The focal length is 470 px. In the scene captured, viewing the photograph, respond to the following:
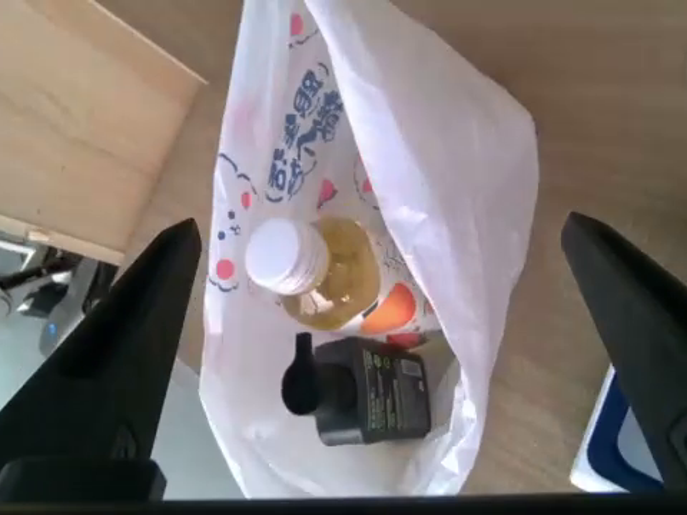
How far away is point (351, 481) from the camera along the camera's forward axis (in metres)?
0.309

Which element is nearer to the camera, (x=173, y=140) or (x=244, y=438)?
(x=244, y=438)

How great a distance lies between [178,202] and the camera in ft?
2.013

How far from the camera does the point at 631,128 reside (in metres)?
0.333

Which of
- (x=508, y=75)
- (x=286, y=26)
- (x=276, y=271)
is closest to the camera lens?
(x=276, y=271)

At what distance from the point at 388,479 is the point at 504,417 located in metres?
0.091

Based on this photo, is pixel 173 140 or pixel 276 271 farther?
pixel 173 140

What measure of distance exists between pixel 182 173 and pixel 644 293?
617 mm

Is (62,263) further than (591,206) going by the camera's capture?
Yes

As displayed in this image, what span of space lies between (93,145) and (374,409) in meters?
0.504

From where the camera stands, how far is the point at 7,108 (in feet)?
1.680

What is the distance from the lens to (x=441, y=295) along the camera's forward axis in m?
0.239

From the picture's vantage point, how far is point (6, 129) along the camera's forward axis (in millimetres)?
518

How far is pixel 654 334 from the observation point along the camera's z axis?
87 millimetres

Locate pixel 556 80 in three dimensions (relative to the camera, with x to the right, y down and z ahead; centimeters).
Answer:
(17.2, -14.3, 37.7)

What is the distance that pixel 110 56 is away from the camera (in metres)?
0.557

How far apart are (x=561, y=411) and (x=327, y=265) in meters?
0.187

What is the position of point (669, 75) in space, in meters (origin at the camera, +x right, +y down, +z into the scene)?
(0.230, -0.129, 0.329)

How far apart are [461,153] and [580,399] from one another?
17.5 cm

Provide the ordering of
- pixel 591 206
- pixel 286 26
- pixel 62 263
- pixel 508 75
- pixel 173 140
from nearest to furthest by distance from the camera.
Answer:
pixel 286 26, pixel 591 206, pixel 508 75, pixel 173 140, pixel 62 263

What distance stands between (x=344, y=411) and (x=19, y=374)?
8.043ft

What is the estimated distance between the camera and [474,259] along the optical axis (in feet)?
0.832

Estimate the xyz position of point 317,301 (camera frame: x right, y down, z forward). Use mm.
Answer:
(-14, 24, 255)
